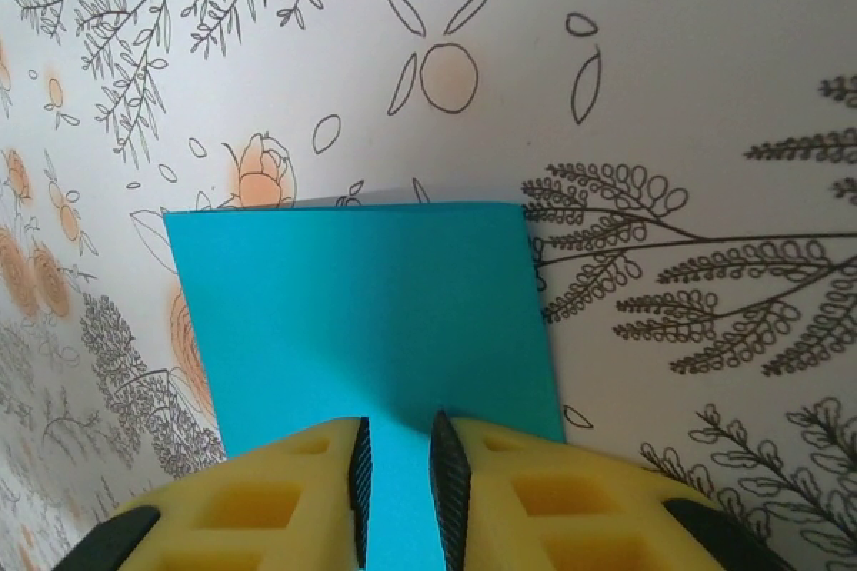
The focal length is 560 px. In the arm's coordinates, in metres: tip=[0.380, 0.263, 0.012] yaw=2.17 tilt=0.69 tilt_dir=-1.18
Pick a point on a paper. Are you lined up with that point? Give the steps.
Paper: at (372, 313)
Where the gripper would land, going straight down: (420, 432)
Gap right in the image ≈ -0.009 m
Gap up in the image ≈ 0.021 m
Image right, in the arm's axes = (cos(yaw), sin(yaw)) = (cos(2.17), sin(2.17)) = (-0.564, 0.826)
Image up, in the arm's axes = (-sin(yaw), cos(yaw)) = (-0.826, -0.564)
Move = gap right × image right + gap up × image up = -0.009 × (-0.564, 0.826) + 0.021 × (-0.826, -0.564) = (-0.012, -0.019) m
Target = tip + move = (0.380, 0.263) + (-0.012, -0.019) = (0.368, 0.244) m
Length of the move = √((-0.012)² + (-0.019)²) = 0.022 m
Lined up (within 0.02 m)? 0.022 ≥ 0.02, so no
